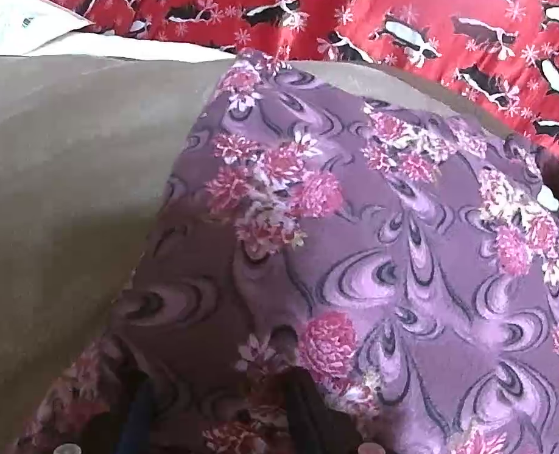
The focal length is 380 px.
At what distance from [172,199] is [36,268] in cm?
6.4

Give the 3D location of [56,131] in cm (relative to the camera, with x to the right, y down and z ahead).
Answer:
(-12.2, -5.9, 18.1)

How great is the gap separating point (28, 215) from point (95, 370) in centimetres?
8.7

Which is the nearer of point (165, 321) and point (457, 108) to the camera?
point (165, 321)

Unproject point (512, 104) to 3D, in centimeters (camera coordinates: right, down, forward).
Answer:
(22.5, -12.4, 29.7)

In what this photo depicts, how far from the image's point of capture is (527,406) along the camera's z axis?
117 millimetres

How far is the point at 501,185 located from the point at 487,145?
0.039 metres

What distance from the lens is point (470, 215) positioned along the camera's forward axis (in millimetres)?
165

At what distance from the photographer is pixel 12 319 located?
11.5 centimetres

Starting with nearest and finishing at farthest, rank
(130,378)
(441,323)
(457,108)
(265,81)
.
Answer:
1. (130,378)
2. (441,323)
3. (265,81)
4. (457,108)

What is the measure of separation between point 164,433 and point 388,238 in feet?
0.355

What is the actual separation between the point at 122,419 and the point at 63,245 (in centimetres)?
9.1

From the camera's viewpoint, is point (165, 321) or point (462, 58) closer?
point (165, 321)

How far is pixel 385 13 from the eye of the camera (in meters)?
0.285

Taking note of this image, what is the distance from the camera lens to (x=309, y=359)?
117mm

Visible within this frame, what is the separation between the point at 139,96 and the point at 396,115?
0.487 feet

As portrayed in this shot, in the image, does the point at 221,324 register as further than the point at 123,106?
No

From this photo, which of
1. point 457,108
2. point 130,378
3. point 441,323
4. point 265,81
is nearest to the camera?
point 130,378

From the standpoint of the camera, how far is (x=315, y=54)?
33.5cm

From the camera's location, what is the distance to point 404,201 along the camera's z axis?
160 mm

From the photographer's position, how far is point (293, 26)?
321 mm

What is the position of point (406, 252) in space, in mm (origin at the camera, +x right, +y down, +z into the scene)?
(51, 9, 145)

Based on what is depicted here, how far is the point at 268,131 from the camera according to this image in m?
0.172
